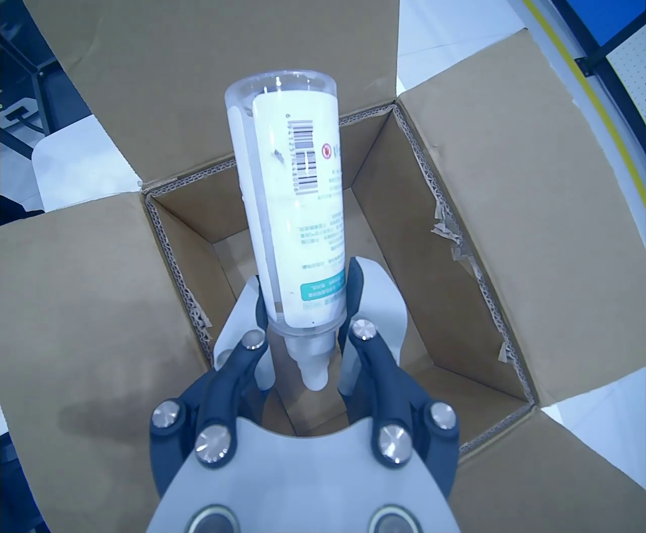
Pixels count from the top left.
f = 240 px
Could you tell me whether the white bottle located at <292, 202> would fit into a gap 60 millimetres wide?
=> yes
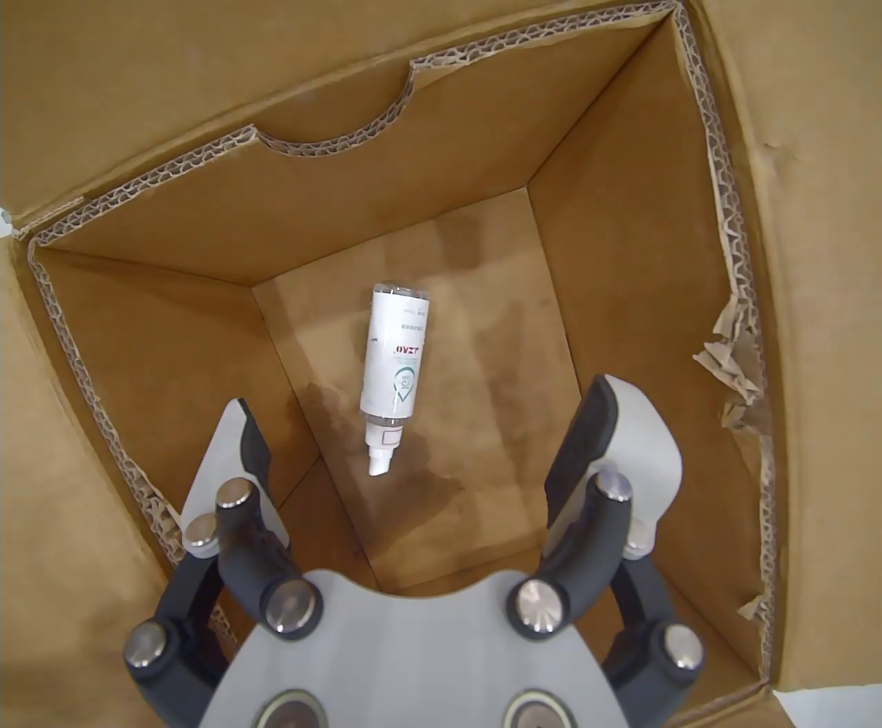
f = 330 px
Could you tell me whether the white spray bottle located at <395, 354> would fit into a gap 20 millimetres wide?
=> no
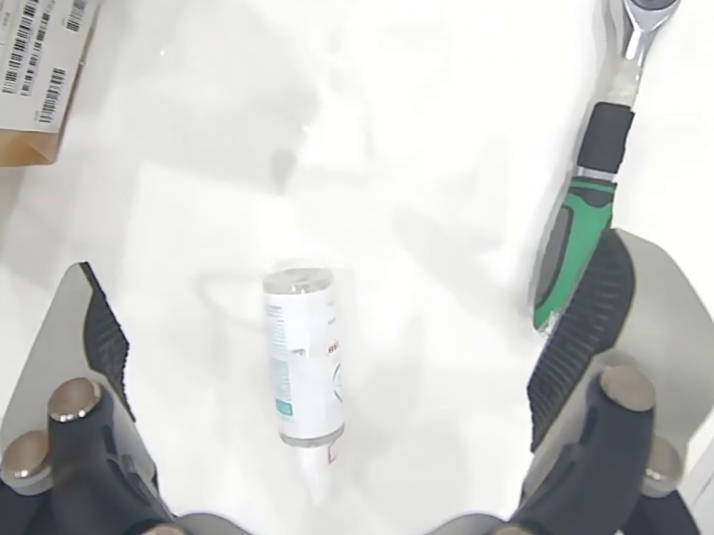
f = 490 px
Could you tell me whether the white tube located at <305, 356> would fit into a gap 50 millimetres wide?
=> yes
